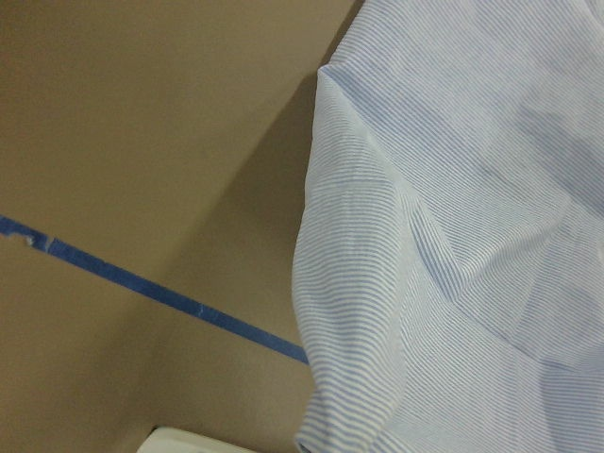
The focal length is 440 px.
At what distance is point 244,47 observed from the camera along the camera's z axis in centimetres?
26.6

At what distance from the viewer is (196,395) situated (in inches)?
11.32

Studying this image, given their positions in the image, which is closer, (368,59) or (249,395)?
(368,59)

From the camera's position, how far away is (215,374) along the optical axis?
291 millimetres

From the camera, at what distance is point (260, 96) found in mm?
273

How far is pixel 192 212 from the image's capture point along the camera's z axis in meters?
0.27

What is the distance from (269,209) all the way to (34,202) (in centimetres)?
13.5

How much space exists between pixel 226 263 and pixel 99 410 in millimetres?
119

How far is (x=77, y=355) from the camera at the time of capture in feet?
0.86

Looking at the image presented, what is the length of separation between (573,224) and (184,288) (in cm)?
28.7

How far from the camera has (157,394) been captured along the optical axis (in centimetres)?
28.0

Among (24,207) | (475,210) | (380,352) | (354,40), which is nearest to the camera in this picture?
(380,352)

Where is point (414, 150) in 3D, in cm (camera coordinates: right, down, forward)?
(7.4, -5.2, 29.0)

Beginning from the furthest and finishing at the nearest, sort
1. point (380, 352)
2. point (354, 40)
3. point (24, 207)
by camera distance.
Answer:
1. point (354, 40)
2. point (24, 207)
3. point (380, 352)

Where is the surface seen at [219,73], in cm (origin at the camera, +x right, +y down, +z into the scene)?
(-5.0, -9.4, 26.4)

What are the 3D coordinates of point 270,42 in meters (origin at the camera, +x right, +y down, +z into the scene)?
(-0.020, -0.114, 0.270)

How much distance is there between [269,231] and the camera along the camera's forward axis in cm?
28.9

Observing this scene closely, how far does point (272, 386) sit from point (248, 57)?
21.8cm

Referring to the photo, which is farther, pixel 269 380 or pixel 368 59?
pixel 269 380

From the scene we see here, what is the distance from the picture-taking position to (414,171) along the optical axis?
284 mm

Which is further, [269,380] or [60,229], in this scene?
[269,380]

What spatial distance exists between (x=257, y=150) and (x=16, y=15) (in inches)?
5.75

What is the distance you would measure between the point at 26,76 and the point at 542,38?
33.2 centimetres
